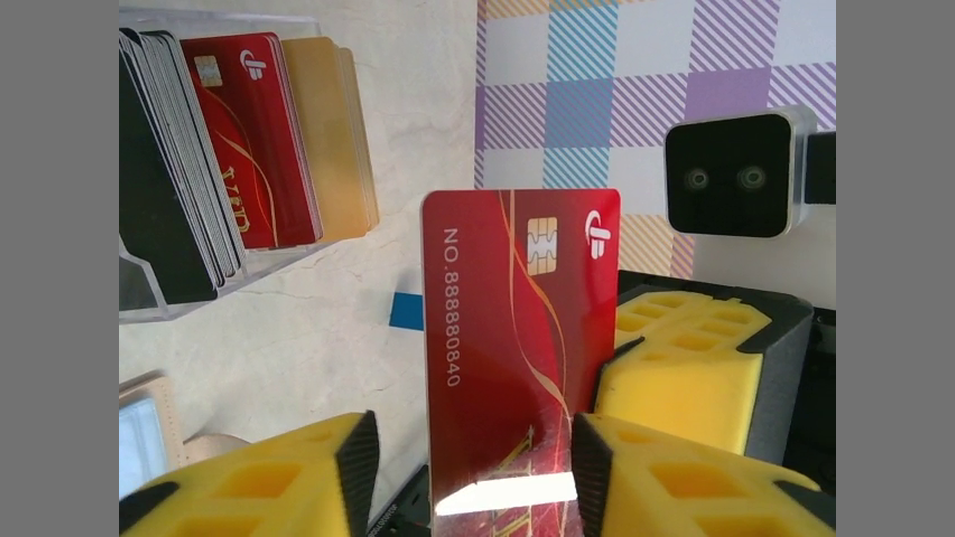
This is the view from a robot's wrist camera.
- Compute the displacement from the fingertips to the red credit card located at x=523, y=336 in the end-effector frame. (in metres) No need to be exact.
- right by 0.01 m, up by 0.02 m, forward by 0.00 m
